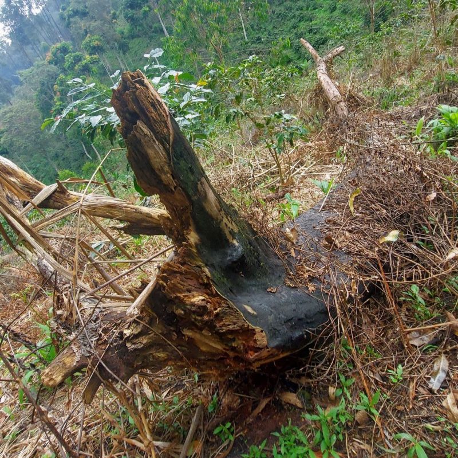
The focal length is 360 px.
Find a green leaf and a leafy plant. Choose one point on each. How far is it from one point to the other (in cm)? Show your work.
Green leaf: pixel (352, 199), depth ≈ 175.7 cm
Leafy plant: pixel (106, 116), depth ≈ 192.6 cm
Gap across the image ≈ 132.7 cm
Depth gap = 192.6 − 175.7 = 16.9 cm
Total distance = √(gap across the image² + depth gap²) = √(132.7² + 16.9²) = 133.8 cm
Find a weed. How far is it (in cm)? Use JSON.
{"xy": [418, 303], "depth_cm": 143.9}
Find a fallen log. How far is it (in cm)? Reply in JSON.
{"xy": [204, 270], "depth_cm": 126.8}
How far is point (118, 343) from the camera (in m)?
1.216
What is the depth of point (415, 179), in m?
1.719
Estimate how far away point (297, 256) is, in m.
1.610
